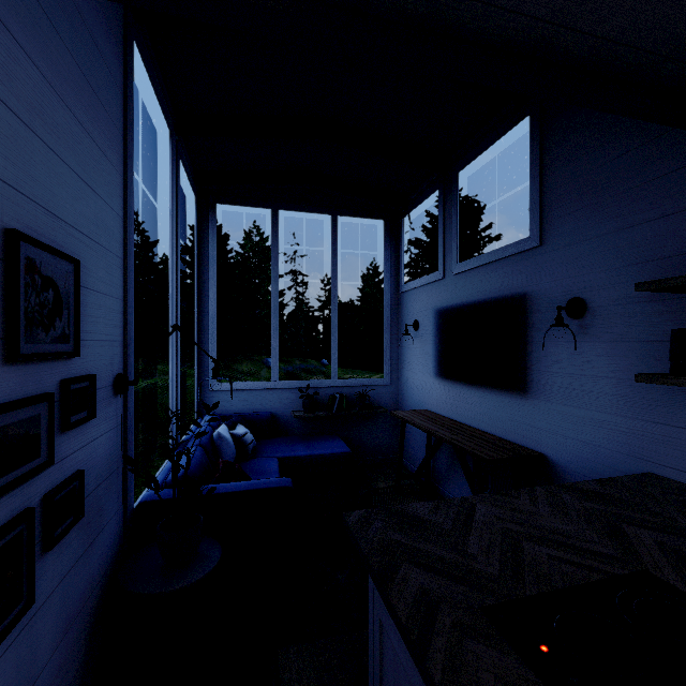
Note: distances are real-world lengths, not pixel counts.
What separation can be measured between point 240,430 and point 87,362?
8.22 ft

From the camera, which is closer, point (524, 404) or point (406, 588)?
point (406, 588)

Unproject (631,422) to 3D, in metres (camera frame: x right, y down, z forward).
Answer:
(1.66, 0.46, 1.98)

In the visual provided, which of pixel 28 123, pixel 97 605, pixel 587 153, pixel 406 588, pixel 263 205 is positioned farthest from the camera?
pixel 263 205

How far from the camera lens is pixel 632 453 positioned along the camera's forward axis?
1.97m

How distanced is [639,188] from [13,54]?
9.19ft

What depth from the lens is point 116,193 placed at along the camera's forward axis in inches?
69.7

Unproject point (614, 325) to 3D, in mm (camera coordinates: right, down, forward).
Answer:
(1639, -107, 2068)

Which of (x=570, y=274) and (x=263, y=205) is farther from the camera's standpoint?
(x=263, y=205)

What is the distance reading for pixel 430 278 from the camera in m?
4.16

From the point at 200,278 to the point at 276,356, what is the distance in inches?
54.5

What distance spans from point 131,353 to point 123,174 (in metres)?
0.98

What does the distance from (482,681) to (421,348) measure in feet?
12.5

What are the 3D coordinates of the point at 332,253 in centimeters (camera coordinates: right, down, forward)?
(-14, -126, 482)

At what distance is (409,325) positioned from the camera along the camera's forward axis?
4.52 meters

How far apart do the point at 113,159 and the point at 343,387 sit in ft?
12.2

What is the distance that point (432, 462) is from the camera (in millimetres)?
4152

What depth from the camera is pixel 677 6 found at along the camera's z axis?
844mm

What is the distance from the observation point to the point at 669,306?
5.90ft

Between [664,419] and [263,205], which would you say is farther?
[263,205]

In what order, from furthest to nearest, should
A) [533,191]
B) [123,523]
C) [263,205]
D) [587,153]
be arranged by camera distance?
[263,205]
[533,191]
[587,153]
[123,523]

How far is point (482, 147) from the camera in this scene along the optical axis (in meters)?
3.22

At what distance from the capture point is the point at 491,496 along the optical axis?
158 centimetres
